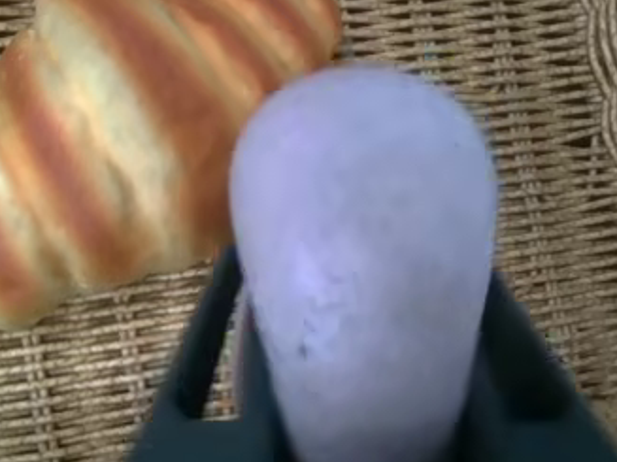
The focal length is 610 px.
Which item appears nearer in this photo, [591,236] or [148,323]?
[148,323]

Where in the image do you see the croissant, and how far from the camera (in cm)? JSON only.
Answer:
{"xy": [89, 148], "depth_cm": 14.4}

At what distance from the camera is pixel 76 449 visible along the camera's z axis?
178 mm

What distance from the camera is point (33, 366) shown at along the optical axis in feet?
0.591

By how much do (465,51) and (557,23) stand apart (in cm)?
4.1

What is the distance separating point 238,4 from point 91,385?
11.9 centimetres

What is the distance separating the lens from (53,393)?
180mm

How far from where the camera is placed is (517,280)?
215mm

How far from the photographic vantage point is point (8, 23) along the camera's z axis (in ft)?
0.637

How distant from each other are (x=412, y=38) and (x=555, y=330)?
0.378ft

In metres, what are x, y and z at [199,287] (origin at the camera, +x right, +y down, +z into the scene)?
(-0.035, 0.018, 0.194)

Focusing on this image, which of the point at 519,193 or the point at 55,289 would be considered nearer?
the point at 55,289

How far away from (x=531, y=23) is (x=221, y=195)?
0.479ft

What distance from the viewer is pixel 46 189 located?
144mm

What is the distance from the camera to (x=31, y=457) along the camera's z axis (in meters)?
0.175

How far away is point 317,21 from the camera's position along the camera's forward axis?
0.612 feet

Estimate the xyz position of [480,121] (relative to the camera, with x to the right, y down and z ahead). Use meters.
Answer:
(0.062, -0.039, 0.222)
